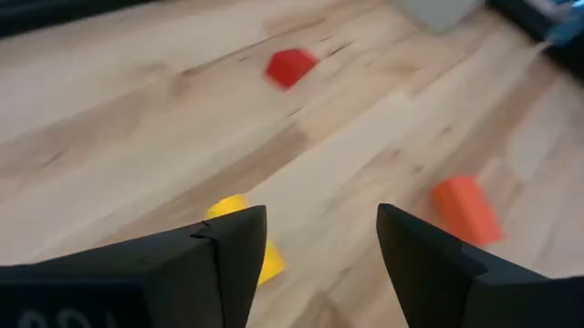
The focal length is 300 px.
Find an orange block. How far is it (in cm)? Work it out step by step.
Location: (459, 199)
Endpoints: (448, 180), (484, 244)
Size in pixels = sqrt((484 - 448)^2 + (244 - 180)^2) = 73 px
Actual size: about 6.0 cm
Distance from the camera = focal length * actual size / size in pixels = 300 * 6.0 / 73 = 24.7 cm
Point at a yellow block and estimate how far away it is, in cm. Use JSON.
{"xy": [234, 203], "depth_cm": 20.5}
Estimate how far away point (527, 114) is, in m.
0.390
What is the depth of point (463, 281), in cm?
6.0
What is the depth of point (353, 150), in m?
0.286
